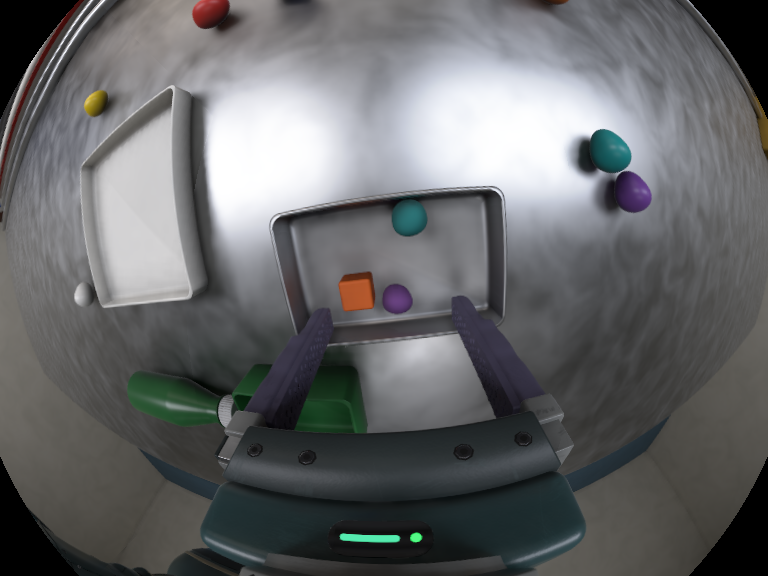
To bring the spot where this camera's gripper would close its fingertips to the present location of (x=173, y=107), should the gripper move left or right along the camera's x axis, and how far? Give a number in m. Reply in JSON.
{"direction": "left", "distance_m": 0.165}

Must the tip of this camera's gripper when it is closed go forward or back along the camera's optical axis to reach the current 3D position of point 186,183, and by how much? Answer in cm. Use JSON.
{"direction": "back", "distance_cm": 2.5}

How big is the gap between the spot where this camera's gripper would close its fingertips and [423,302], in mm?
26

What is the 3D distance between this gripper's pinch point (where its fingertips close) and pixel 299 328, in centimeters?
6.3

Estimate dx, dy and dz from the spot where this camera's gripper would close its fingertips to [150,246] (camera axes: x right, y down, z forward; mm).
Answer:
(-227, -57, -2)

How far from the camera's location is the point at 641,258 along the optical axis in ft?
0.524

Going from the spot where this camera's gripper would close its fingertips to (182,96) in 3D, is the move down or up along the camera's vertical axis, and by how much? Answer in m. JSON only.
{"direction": "up", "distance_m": 0.170}

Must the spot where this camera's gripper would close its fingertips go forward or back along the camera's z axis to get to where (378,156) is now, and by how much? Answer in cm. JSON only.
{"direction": "back", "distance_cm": 1.9}

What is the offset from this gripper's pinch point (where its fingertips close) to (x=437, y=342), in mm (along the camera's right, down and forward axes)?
(37, 25, 22)

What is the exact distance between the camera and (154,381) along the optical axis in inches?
7.24

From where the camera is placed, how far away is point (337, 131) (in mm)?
143

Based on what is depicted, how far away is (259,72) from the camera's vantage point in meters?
0.125

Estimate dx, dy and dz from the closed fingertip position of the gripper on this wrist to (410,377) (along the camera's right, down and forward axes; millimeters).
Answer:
(17, 57, 34)

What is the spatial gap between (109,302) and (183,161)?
0.218 m

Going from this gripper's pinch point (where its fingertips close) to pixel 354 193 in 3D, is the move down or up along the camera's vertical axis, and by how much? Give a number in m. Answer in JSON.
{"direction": "up", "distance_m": 0.079}

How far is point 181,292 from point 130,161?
0.510 ft

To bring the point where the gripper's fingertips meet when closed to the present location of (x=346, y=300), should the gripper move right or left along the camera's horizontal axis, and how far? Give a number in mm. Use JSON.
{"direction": "left", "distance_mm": 28}

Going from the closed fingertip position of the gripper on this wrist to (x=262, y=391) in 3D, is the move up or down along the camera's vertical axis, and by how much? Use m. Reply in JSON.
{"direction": "down", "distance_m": 0.024}

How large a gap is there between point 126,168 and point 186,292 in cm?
16.0

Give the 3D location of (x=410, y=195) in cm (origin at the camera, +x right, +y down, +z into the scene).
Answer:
(1.4, -5.0, 13.0)
